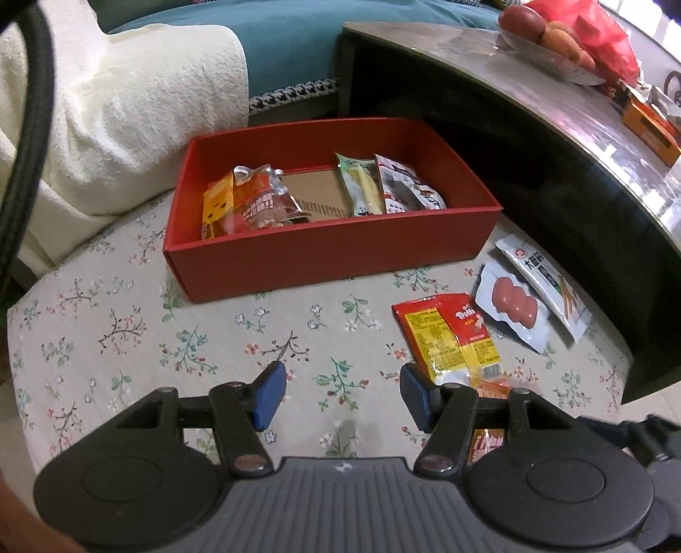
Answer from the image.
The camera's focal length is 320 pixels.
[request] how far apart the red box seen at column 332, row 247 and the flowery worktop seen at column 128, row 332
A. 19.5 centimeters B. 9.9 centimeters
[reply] A. 19.5 centimeters
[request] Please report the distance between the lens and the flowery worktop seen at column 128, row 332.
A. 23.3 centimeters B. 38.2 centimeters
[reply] A. 23.3 centimeters
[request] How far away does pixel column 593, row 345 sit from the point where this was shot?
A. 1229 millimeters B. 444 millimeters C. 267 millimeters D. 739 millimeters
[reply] C. 267 millimeters
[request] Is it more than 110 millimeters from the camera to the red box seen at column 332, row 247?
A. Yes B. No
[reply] A. Yes
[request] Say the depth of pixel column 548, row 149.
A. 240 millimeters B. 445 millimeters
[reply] A. 240 millimeters
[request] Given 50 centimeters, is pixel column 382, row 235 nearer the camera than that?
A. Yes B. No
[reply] A. Yes
